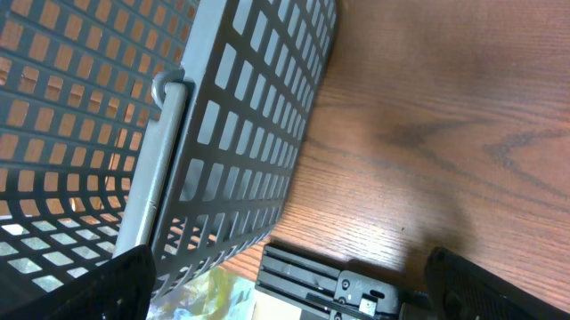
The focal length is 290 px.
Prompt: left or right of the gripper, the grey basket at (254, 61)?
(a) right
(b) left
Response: (b) left

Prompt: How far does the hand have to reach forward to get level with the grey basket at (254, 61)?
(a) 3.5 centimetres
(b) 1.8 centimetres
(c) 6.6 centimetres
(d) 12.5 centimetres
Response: (d) 12.5 centimetres

